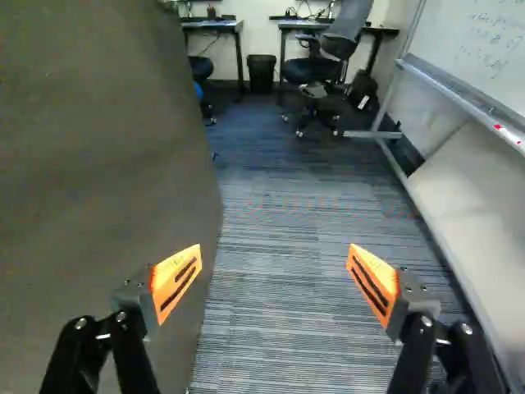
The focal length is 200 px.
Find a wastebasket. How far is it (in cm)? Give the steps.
Location: (261, 65)
Edges: (249, 74), (273, 74)
Apparent span = 273 - 249 = 24 px
True span ~ 30.5 cm
Distance from the camera = focal length * true span / apparent span = 200 * 30.5 / 24 = 254.2 cm
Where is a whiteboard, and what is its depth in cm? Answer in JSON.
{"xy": [472, 38], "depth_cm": 85.1}
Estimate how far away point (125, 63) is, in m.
0.369
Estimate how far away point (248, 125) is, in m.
2.070
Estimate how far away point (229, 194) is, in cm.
138.4
